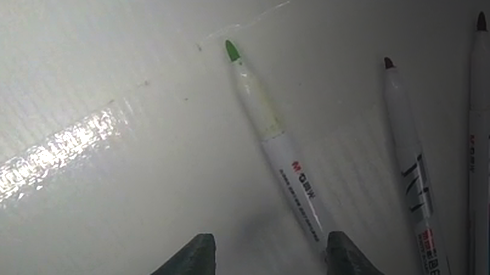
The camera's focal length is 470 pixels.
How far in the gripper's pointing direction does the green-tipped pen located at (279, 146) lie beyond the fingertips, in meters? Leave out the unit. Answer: 0.037
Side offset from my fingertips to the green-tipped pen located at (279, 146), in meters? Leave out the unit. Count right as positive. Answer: 0.002
